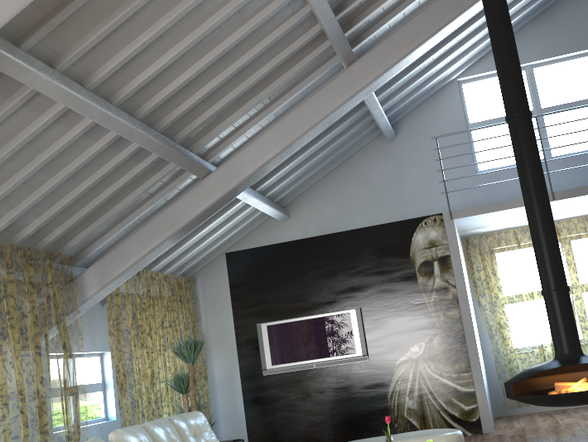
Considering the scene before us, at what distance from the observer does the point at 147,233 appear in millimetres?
8158

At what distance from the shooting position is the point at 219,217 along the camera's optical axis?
394 inches

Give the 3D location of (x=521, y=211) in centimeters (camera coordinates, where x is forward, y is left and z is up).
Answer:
(901, -279, 11)

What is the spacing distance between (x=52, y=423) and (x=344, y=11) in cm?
754

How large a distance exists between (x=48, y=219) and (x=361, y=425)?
433cm

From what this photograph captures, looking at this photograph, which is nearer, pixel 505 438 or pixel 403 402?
pixel 505 438

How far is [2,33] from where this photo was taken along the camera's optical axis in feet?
16.2

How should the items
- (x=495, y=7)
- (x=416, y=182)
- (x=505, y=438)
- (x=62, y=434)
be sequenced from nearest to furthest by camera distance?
(x=495, y=7) → (x=505, y=438) → (x=416, y=182) → (x=62, y=434)

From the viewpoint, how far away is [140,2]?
537 centimetres

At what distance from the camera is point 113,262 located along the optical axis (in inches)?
323

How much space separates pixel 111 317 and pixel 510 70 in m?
12.5

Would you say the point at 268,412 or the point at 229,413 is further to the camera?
the point at 229,413

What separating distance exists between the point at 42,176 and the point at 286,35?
2.64m

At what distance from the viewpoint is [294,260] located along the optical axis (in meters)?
9.32

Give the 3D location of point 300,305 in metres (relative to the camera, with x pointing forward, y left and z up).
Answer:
(9.21, -0.08, -1.06)

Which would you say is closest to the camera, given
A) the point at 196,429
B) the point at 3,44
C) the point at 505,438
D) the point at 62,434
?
the point at 3,44

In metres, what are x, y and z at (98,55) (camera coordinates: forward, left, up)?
(5.71, 1.52, 1.28)

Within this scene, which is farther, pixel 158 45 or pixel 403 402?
pixel 403 402

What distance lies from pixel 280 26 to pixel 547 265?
10.7 feet

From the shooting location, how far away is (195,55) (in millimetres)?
6475

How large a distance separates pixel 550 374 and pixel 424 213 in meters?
4.19

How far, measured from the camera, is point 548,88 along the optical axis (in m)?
10.6

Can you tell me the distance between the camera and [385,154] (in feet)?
35.9
